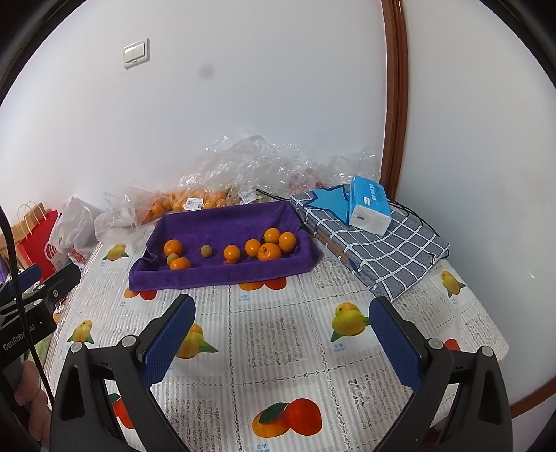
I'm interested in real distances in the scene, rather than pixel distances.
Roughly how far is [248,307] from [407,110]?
0.72 m

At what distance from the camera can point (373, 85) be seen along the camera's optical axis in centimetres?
52.2

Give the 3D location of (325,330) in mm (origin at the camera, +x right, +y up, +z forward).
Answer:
(63, -137, 289)

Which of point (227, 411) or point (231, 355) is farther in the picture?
point (231, 355)

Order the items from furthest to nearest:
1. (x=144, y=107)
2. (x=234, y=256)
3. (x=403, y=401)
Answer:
(x=144, y=107) > (x=234, y=256) > (x=403, y=401)

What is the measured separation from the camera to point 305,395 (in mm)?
210

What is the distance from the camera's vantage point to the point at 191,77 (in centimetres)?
43.8

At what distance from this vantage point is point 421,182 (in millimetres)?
565

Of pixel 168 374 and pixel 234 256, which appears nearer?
pixel 168 374

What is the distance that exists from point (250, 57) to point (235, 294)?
1.981 ft

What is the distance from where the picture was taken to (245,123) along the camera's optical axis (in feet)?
1.82

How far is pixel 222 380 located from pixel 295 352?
10.7 cm

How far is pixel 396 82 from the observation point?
482 millimetres

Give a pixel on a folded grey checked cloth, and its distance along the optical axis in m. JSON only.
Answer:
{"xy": [389, 250], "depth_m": 0.401}

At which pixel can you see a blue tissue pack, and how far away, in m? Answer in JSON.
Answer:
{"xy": [368, 209], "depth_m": 0.414}

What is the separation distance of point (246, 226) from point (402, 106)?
61.8 centimetres

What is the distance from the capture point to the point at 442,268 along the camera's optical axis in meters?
0.36

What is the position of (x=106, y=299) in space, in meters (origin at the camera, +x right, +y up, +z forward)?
(-0.359, -0.129, 0.314)

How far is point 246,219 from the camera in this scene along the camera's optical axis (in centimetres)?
51.2
